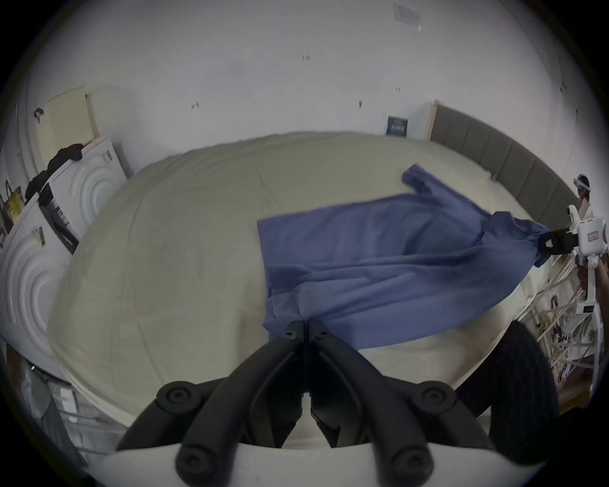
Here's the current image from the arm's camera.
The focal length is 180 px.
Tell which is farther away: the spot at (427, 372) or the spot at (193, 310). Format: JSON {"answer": "spot at (193, 310)"}
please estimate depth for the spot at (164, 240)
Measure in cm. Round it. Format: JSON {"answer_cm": 33}
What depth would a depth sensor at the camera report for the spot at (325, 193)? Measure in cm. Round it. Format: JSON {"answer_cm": 42}
